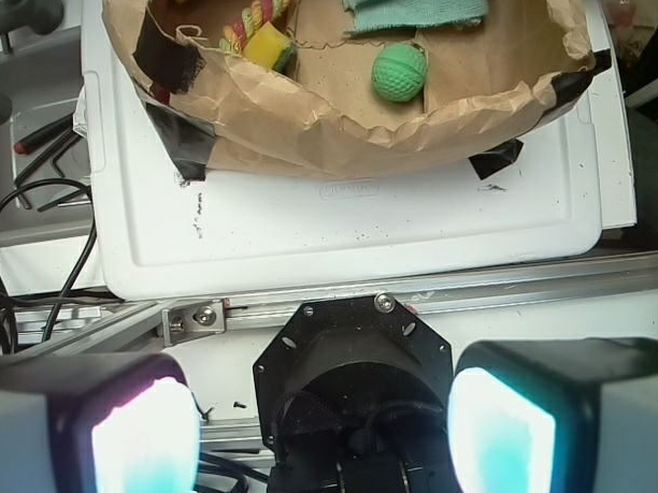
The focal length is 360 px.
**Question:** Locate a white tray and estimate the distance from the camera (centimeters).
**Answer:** (361, 225), 28 cm

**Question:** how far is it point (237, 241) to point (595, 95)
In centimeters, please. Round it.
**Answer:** 31

